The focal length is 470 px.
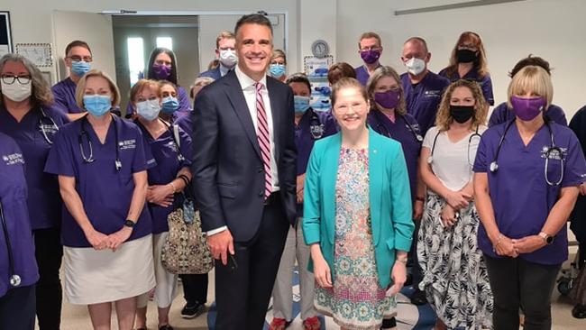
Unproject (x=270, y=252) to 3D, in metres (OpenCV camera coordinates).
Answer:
(-0.10, 0.39, 2.08)

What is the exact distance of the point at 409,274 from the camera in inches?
144

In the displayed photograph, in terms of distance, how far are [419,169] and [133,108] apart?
5.79 feet

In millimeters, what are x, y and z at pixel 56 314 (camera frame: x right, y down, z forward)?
(-1324, 835, 2623)

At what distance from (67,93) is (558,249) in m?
3.17

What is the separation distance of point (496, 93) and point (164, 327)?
3.71 meters

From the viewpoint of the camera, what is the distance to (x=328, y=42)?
5.75 meters

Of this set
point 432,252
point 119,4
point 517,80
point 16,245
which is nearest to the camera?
point 16,245

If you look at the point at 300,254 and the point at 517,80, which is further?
the point at 300,254

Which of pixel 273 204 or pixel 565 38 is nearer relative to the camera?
pixel 273 204

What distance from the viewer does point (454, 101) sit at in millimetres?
2656

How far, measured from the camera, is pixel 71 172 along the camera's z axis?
2244 mm

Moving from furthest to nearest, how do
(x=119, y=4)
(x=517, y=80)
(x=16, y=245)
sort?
(x=119, y=4)
(x=517, y=80)
(x=16, y=245)

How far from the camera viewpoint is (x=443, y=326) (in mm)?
2867

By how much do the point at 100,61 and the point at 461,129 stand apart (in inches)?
177

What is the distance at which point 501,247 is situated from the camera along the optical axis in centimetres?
211

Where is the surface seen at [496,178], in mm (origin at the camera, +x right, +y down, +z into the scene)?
(936, 64, 2158)

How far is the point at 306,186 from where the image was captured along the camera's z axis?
82.5 inches

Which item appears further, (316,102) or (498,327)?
(316,102)

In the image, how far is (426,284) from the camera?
278 cm

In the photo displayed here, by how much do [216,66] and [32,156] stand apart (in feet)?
5.53

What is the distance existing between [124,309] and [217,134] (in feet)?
4.14

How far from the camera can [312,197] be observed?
2070 mm
